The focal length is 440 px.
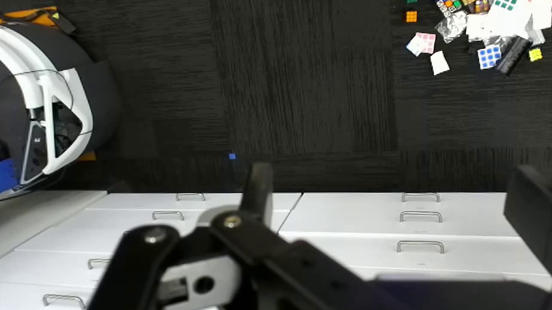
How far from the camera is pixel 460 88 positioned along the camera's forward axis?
1.37 metres

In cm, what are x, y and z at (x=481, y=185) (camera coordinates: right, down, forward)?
(70.1, 10.6, 144.8)

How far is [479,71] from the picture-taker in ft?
4.38

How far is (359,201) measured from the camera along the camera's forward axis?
4.556 ft

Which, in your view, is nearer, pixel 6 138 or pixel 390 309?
pixel 390 309

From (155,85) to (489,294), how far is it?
1.72 meters

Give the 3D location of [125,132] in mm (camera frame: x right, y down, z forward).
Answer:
(-606, -94, 1824)

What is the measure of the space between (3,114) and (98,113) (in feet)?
0.95

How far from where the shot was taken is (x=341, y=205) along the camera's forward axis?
4.519ft

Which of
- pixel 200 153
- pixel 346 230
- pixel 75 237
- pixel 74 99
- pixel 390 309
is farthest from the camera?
pixel 200 153

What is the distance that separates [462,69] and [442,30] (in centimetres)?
14.4

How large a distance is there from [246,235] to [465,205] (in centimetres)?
128.8

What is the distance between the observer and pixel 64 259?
1.27 metres

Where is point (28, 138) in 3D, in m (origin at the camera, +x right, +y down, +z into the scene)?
(-0.799, -0.056, 1.480)

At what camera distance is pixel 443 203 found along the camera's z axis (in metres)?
1.29

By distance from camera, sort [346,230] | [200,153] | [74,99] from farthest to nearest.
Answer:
[200,153] > [74,99] > [346,230]

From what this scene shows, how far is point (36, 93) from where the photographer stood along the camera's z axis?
146.0 centimetres

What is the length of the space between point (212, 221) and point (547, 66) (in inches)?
57.49

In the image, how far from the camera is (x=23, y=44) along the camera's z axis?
1491 millimetres

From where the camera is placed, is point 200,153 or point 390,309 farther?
point 200,153

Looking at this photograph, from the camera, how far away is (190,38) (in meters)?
1.60

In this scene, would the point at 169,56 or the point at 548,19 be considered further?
the point at 169,56

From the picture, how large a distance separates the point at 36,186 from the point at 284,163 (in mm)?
1105
